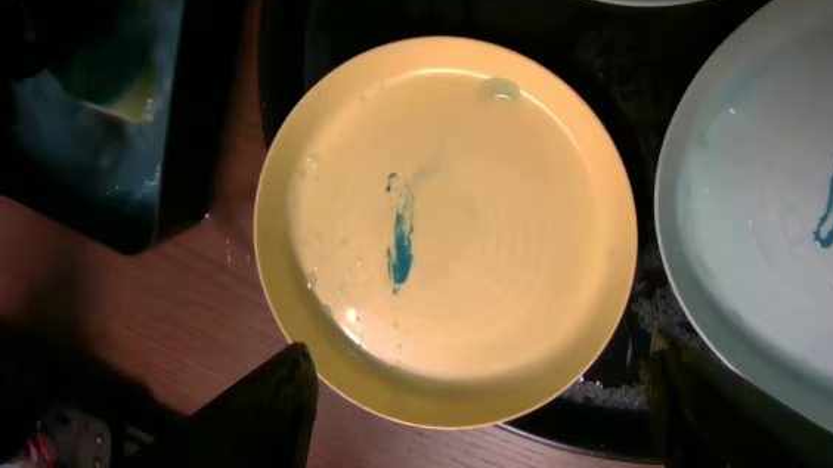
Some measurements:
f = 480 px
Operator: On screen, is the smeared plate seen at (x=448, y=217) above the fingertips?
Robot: Yes.
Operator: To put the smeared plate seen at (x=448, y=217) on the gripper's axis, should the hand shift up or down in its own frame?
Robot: It's down.
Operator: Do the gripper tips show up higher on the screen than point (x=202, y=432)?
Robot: Yes.
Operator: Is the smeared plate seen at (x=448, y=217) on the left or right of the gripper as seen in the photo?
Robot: Hmm, left.
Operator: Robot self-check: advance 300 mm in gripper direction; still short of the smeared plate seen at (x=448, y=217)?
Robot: no
